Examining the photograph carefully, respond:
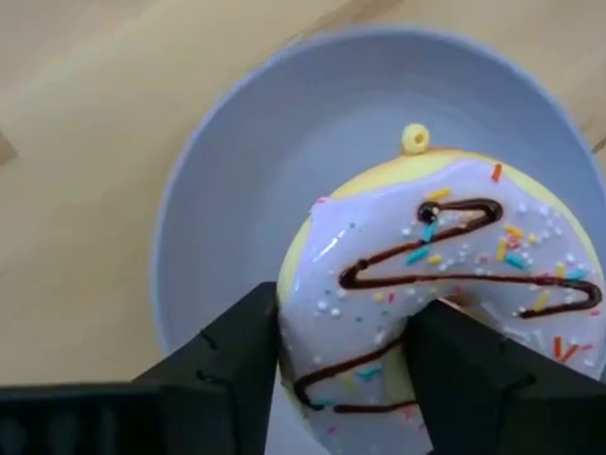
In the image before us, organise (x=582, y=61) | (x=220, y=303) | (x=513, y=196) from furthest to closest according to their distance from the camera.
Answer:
(x=582, y=61) → (x=220, y=303) → (x=513, y=196)

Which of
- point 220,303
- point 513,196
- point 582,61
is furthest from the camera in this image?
point 582,61

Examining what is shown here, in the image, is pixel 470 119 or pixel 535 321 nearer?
pixel 535 321

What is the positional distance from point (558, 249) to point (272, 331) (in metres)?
0.065

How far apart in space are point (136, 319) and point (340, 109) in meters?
0.136

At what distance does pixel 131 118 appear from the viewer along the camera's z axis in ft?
0.628

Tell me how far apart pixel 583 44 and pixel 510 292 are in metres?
0.234

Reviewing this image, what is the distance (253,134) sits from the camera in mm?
184

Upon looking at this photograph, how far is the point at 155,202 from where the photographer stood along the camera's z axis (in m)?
0.192

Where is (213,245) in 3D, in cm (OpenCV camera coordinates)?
(-3.8, 0.8, 17.5)

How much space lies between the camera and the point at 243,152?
0.182 meters

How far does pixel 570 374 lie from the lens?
0.205ft

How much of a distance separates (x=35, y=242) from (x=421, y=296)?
0.564 ft

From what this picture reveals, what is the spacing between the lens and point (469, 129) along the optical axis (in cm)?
20.3

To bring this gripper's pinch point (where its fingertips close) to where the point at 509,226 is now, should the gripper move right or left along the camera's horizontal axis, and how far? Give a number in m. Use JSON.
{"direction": "right", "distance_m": 0.033}

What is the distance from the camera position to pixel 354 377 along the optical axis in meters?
0.092

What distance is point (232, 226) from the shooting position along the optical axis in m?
0.178

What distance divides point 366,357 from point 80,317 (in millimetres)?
148

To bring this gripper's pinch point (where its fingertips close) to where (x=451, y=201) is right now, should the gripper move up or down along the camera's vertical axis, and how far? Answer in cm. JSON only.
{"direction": "up", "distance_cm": 2.6}

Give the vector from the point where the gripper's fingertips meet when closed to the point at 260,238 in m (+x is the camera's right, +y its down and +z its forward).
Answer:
(-0.030, -0.015, 0.075)

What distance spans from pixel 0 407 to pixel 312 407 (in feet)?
0.233

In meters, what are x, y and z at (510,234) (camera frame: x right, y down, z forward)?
(0.044, 0.001, 0.086)

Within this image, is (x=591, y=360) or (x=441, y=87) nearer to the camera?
(x=591, y=360)

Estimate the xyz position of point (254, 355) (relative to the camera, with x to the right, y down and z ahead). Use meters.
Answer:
(-0.008, 0.022, 0.070)

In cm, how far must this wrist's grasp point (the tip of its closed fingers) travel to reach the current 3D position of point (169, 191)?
9.4

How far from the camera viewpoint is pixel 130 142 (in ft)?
0.627

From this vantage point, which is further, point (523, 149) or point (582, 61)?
point (582, 61)
